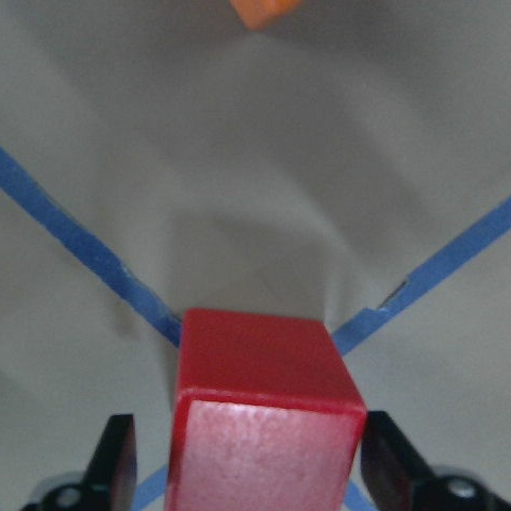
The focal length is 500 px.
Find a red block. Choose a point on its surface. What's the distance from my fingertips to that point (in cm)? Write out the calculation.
Where the fingertips would meet: pixel (246, 433), depth ≈ 16.0 cm
Red block: pixel (269, 410), depth ≈ 12.4 cm
Forward = object depth − fingertip depth = 12.4 − 16.0 = -3.6 cm
Right of the fingertips ≈ 0.3 cm
Down from the fingertips ≈ -1.9 cm
Straight-line distance = √(forward² + right² + down²) = √((-3.6)² + 0.3² + (-1.9)²) = 4.1 cm
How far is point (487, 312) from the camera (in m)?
0.172
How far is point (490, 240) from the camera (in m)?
0.163
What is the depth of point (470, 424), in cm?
18.8
